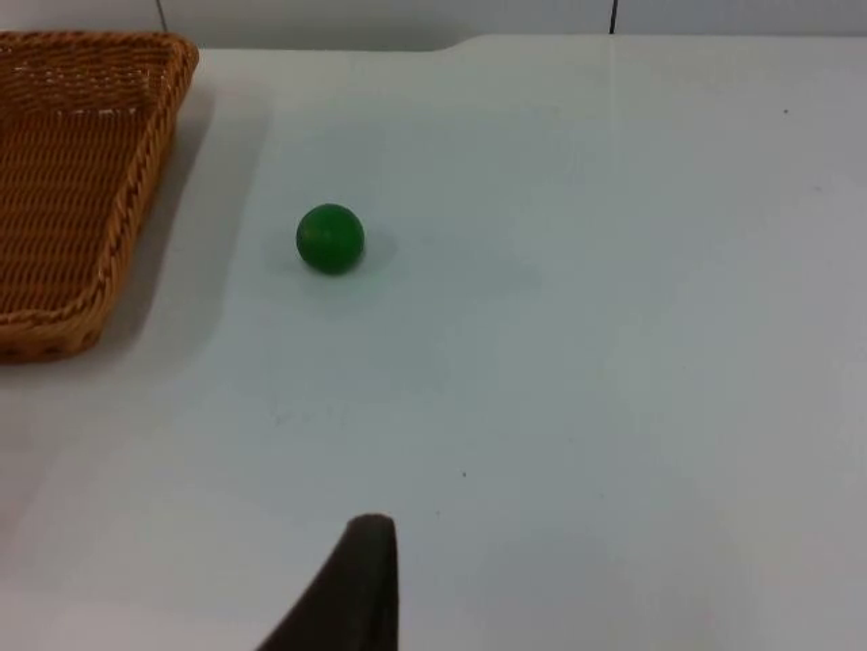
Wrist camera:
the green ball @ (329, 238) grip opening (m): 0.04
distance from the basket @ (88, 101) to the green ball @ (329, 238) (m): 0.27
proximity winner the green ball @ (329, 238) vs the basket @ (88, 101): green ball
